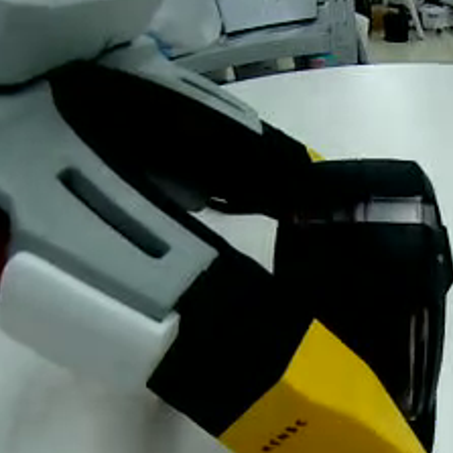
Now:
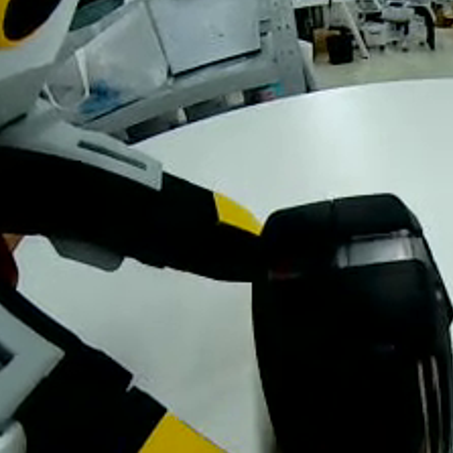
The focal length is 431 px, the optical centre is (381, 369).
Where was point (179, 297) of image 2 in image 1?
hidden
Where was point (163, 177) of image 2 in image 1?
moved
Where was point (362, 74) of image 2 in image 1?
[415, 54]
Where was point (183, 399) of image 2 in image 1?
hidden
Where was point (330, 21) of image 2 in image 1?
out of view
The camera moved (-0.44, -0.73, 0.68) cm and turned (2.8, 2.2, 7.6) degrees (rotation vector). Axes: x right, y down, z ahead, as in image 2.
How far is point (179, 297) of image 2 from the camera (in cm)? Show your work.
Same point in image 1: hidden, so can't triangulate
Depth by eye ≈ 21.6 cm
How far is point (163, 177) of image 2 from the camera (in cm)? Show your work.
Same point in image 1: it moved, so can't triangulate
Depth by eye ≈ 12.5 cm
